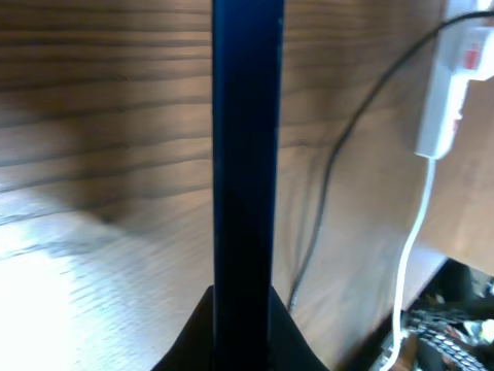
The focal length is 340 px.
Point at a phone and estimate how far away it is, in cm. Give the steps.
Position in the image: (246, 144)
Opposite edges: (213, 185), (275, 185)
Size in pixels = 275 - 213 = 62 px
Physical size ~ 1.0 cm
Depth = focal length * physical size / size in pixels = 340 * 1.0 / 62 = 5.5 cm
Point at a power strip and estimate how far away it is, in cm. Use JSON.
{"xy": [452, 88], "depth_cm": 37.1}
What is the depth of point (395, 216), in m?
0.447
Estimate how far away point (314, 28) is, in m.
0.213
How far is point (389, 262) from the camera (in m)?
0.491
